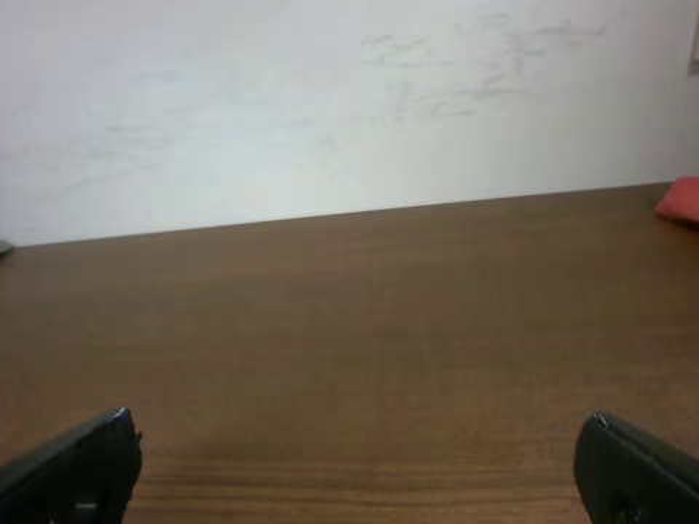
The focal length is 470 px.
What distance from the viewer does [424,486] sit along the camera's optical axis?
0.888ft

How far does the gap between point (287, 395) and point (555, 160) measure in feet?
1.457

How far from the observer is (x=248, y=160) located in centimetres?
61.5

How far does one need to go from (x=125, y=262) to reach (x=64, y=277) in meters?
0.073

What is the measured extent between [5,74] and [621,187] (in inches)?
30.83

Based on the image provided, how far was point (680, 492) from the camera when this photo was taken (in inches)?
2.57

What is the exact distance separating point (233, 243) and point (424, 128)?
0.278 metres

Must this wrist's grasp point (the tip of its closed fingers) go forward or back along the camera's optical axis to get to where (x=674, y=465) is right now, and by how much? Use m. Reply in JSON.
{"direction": "back", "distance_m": 0.027}

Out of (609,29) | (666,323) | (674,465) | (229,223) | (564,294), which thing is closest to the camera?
(674,465)

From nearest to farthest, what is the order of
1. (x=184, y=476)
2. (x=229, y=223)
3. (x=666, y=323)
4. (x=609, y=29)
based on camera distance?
1. (x=184, y=476)
2. (x=666, y=323)
3. (x=609, y=29)
4. (x=229, y=223)

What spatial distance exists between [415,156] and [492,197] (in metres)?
0.116

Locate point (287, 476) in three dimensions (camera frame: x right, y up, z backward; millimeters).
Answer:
(-38, -132, -290)

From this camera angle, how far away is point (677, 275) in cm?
41.2

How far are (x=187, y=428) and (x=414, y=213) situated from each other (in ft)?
1.249

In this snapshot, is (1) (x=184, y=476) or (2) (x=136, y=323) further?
(2) (x=136, y=323)

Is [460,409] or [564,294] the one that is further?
[564,294]

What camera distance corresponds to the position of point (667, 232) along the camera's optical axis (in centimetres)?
47.9

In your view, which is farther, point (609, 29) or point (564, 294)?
point (609, 29)

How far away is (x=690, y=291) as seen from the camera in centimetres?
39.1

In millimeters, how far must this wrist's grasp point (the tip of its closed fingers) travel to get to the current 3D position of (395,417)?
237

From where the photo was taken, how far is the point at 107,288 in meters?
0.541

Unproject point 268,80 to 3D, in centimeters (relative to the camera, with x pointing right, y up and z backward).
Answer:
(-9.6, 21.7, -56.5)

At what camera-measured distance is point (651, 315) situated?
37.2cm

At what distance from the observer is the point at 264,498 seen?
0.279 m

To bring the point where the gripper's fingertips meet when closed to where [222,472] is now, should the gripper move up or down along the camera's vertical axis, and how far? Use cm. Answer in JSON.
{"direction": "down", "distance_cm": 9.9}

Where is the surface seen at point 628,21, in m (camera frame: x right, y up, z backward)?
(0.305, 0.263, -0.506)

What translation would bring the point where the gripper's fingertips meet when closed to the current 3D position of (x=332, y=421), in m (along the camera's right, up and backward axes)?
(-0.013, -0.075, -0.228)
